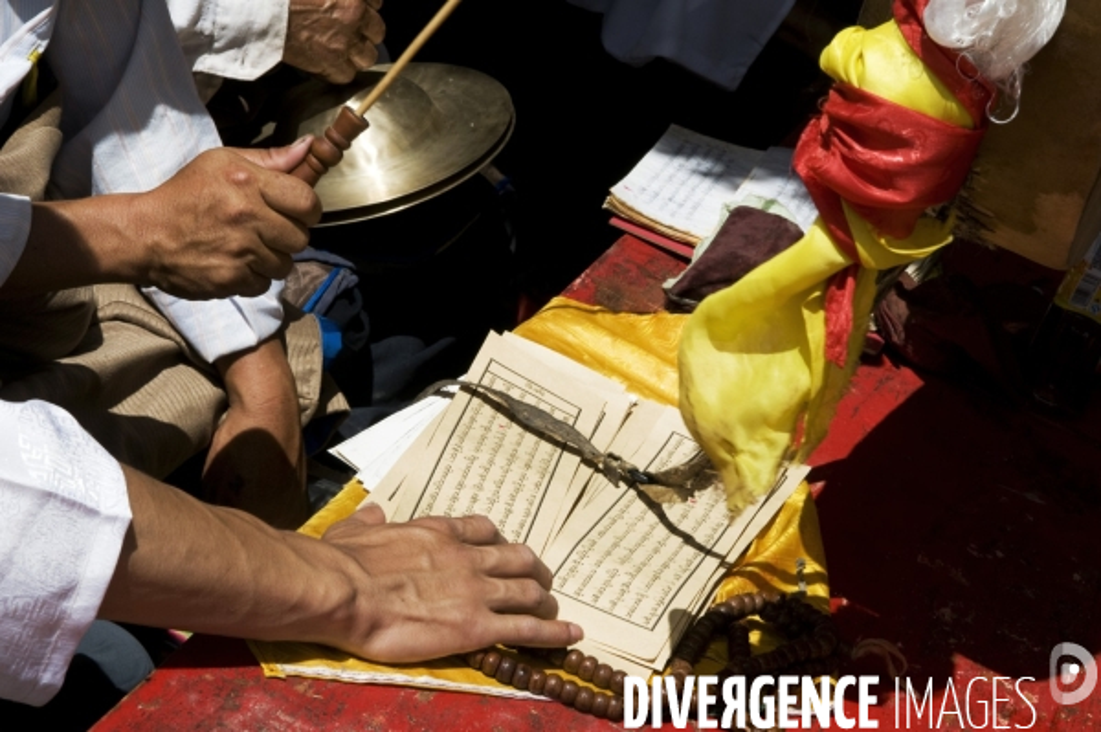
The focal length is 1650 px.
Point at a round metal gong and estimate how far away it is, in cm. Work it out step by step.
Pixel: (404, 136)
Endpoints: (281, 140), (512, 109)
Size in the image = sqrt((512 - 281)^2 + (140 - 109)^2) = 233 px
Physical size: about 20.1 cm
Distance from the camera = focal length * physical size / size in the image = 1650 * 20.1 / 233 = 142.3 cm
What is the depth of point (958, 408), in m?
1.201
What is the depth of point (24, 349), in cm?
111.9
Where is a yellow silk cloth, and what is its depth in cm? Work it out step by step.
Pixel: (652, 380)
Endpoints: (261, 661), (806, 490)
Size in the image = sqrt((806 - 261)^2 + (661 - 490)^2) = 571 px
Physical size: about 41.0 cm
Distance from the camera = focal length * physical size / size in the image = 1650 * 41.0 / 571 = 118.5 cm
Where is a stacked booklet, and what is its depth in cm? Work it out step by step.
Pixel: (569, 496)
Endpoints: (411, 408), (720, 576)
Size in the image = sqrt((720 - 411)^2 + (576 - 408)^2) = 352 px
Physical size: about 23.4 cm
Distance from the camera = focal length * physical size / size in the image = 1650 * 23.4 / 352 = 109.7 cm
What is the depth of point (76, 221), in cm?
108.8
